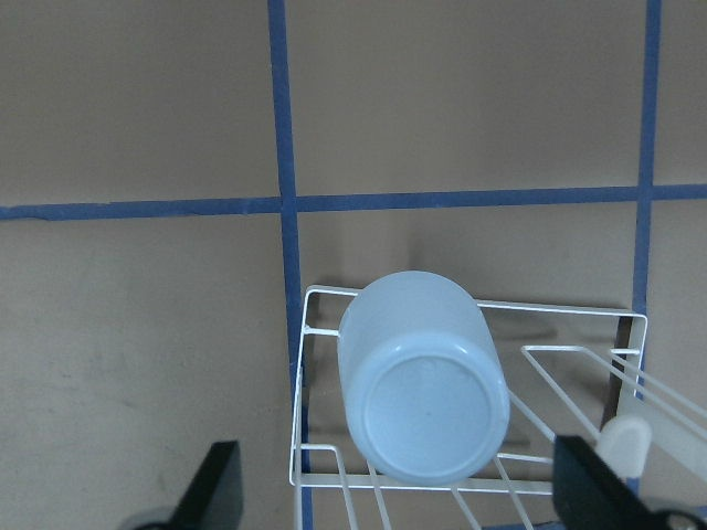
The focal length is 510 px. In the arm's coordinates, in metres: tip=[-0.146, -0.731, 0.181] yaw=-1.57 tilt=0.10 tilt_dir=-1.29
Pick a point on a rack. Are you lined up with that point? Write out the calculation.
Rack: pixel (614, 358)
Spot straight below the gripper: (385, 429)
Error right in the picture: about 0.173 m
Error up in the picture: about -0.022 m (measured in the arm's xy plane; from this camera angle, the point appears above the landing spot)
Picture right, in the arm's axes = (cos(yaw), sin(yaw)) = (cos(-1.57), sin(-1.57)) = (0.001, -1.000)
Picture up, in the arm's axes = (-sin(yaw), cos(yaw)) = (1.000, 0.001)
Move = error right * picture right + error up * picture up = 0.173 * (0.001, -1.000) + (-0.022) * (1.000, 0.001) = (-0.022, -0.173) m
Target = tip + move = (-0.146, -0.731) + (-0.022, -0.173) = (-0.168, -0.904) m
Length of the move = sqrt((-0.022)^2 + (-0.173)^2) = 0.174 m
Lined up (within 0.02 m)? 0.174 >= 0.02, so no
